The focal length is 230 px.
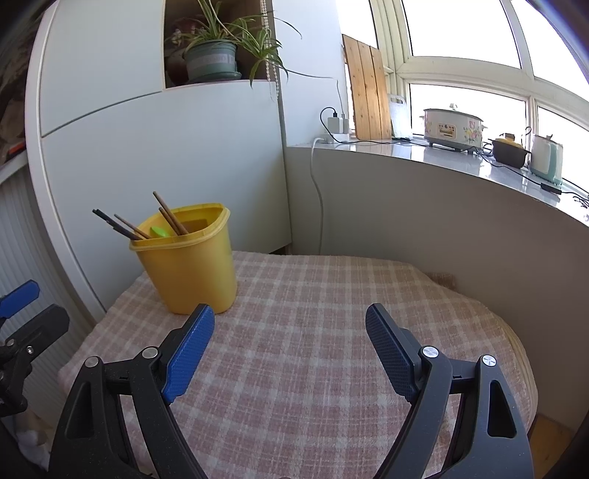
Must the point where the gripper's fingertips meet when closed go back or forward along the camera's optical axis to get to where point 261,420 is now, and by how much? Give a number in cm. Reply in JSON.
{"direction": "forward", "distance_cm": 4.9}

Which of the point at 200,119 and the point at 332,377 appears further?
the point at 200,119

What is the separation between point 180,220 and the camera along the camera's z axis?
34.4cm

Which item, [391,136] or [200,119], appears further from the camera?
[391,136]

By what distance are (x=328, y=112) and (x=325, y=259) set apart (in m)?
0.490

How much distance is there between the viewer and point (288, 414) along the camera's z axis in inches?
7.27

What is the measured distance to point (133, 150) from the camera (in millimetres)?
370

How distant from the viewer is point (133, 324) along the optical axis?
29.5 centimetres

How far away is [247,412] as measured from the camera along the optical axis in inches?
7.40

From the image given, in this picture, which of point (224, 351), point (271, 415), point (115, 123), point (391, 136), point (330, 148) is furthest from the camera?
point (391, 136)

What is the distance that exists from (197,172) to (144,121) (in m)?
0.185

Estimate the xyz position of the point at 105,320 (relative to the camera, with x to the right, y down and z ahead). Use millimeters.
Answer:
(-343, 140, 296)

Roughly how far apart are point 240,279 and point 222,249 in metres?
0.117

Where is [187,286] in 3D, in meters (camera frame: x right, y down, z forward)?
(-0.142, 0.057, 0.283)

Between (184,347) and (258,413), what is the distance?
0.577 feet

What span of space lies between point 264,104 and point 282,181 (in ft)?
0.768

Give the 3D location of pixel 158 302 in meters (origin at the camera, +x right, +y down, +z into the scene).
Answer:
(-0.236, 0.103, 0.343)

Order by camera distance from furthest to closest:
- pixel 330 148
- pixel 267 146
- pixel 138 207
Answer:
pixel 267 146
pixel 330 148
pixel 138 207

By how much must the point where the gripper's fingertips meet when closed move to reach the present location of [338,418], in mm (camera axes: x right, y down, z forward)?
(46, 139, 46)

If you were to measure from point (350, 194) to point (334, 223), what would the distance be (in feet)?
0.314

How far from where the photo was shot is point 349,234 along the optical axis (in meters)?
0.537

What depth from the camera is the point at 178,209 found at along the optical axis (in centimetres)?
33.7

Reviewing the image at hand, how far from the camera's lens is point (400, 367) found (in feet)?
0.221

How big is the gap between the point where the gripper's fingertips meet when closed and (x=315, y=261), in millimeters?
298

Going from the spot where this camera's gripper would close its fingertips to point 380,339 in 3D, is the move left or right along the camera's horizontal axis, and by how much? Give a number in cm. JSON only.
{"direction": "right", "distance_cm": 3.8}

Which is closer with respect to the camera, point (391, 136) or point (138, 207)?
point (138, 207)

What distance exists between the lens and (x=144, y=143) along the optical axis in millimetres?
381
